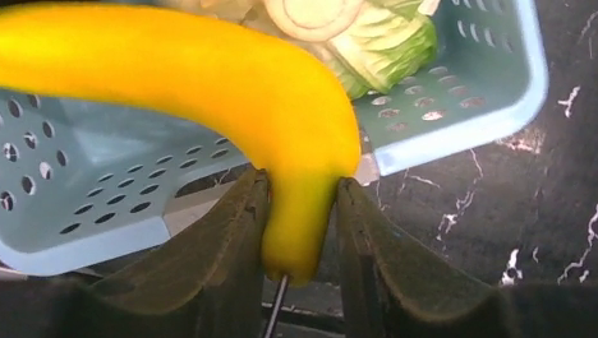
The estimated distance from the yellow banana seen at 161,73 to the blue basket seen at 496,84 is 120 mm.
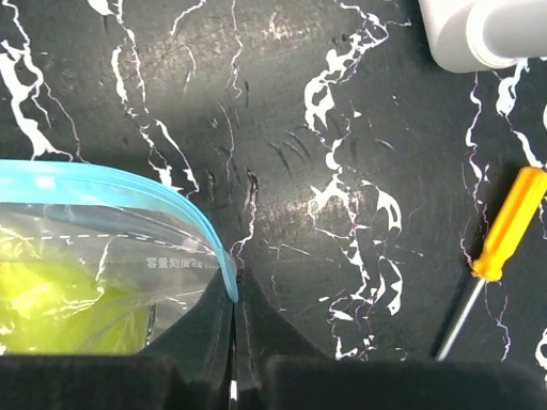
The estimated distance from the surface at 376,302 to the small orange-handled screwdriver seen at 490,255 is 70 mm.
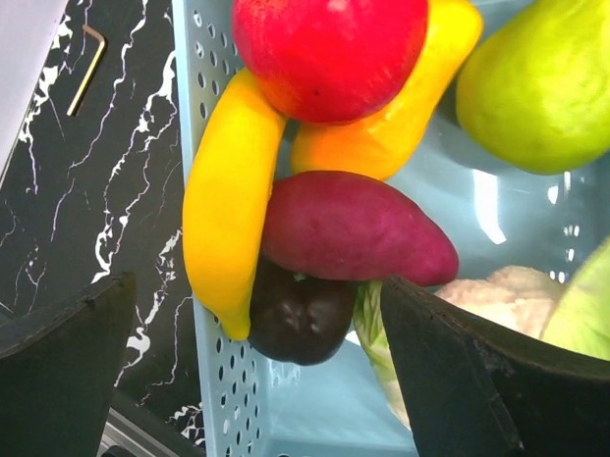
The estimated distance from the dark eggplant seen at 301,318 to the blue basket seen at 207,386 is 57 mm.
